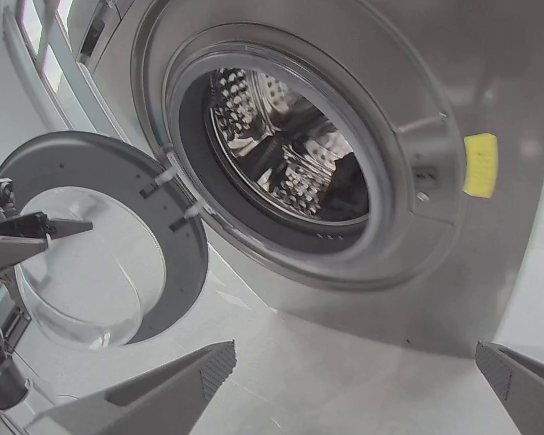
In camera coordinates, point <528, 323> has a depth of 350 millimetres.
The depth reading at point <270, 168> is 622 millimetres.
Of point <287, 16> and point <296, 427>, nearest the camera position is point <287, 16>.
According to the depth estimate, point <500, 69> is 97 millimetres from the camera.
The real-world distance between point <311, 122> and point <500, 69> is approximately 503 millimetres.
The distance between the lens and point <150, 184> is 417 millimetres.
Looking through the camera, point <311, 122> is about 580 millimetres away.
